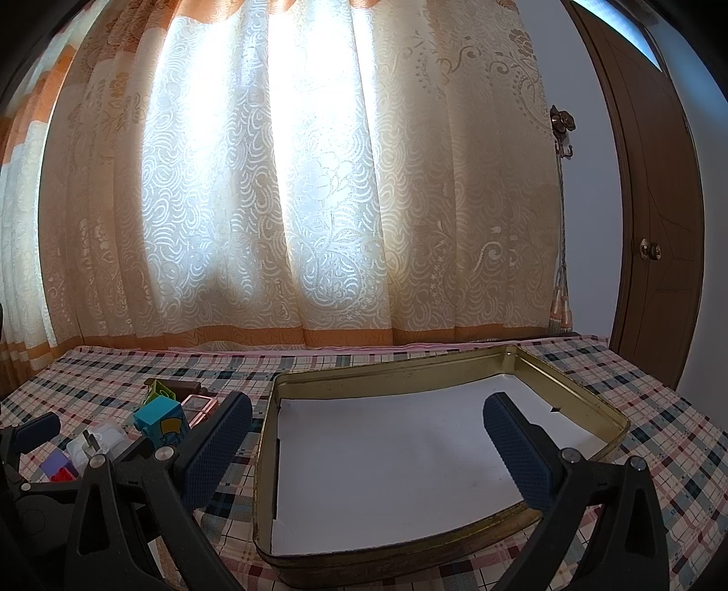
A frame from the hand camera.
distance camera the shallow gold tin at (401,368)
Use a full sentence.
The depth of the shallow gold tin at (401,368) is 11.8 in.
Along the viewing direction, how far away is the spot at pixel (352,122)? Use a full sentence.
Seen from the camera, the spot at pixel (352,122) lies at a depth of 13.1 in.
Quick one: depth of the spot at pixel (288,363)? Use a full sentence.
The spot at pixel (288,363) sits 15.8 in from the camera.
